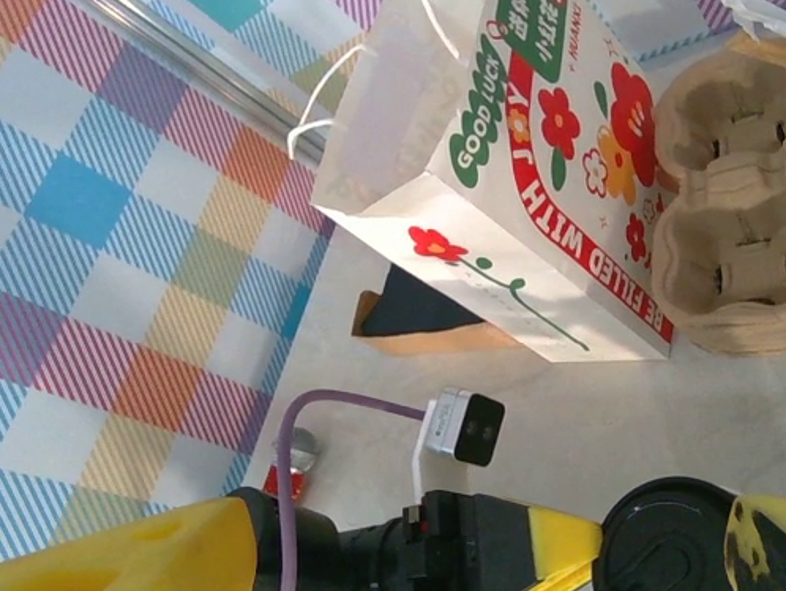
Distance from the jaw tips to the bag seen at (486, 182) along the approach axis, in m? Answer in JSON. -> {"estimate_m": 0.256}
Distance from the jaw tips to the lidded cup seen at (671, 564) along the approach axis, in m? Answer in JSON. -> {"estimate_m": 0.133}
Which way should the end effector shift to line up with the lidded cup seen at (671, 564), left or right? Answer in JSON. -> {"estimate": "right"}
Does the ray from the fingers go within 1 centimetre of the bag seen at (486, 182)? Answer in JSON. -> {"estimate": false}
